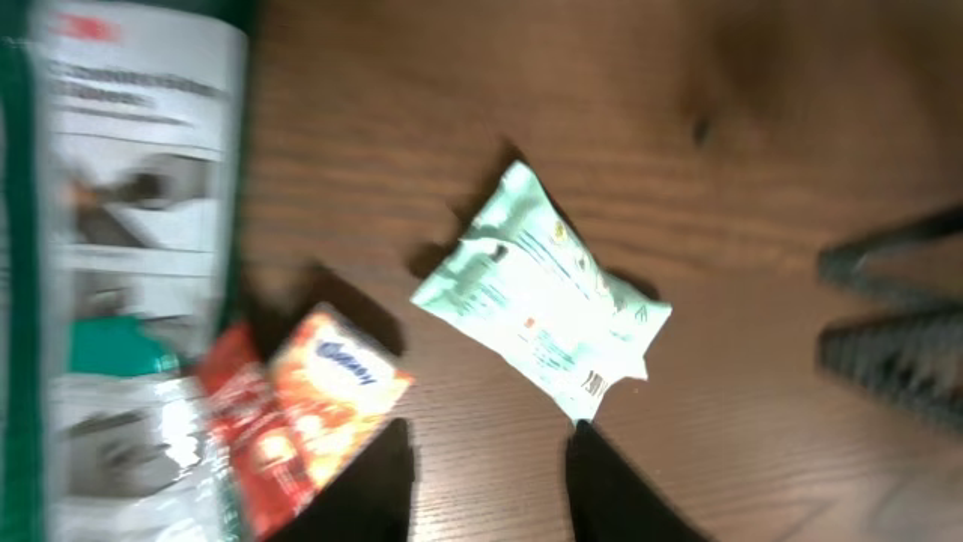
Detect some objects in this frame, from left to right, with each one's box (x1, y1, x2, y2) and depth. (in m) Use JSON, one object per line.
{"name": "white plastic packet", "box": [53, 373, 227, 542], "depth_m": 0.182}
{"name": "red snack wrapper", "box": [196, 324, 316, 539], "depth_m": 0.193}
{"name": "orange snack wrapper", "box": [271, 304, 412, 489], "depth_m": 0.205}
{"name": "white plastic packet", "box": [412, 163, 671, 420], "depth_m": 0.224}
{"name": "black plastic object", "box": [819, 206, 963, 432], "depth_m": 0.133}

